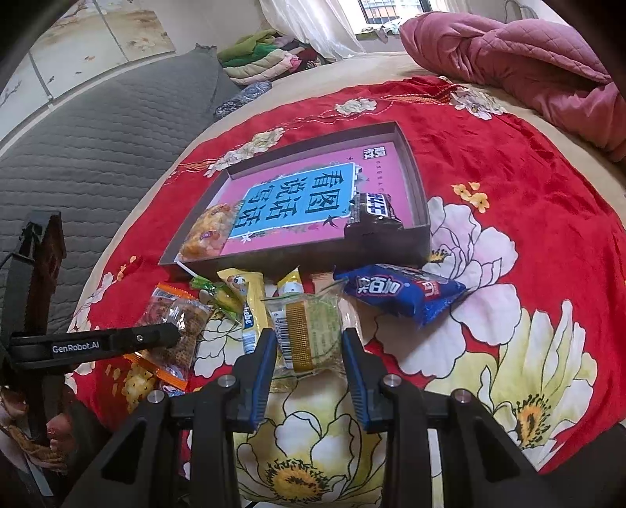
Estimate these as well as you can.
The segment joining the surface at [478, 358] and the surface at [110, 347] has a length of 218 mm.
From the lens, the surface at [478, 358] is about 109 mm away.
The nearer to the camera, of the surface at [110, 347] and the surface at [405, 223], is the surface at [110, 347].
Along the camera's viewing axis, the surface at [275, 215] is 270 mm out.
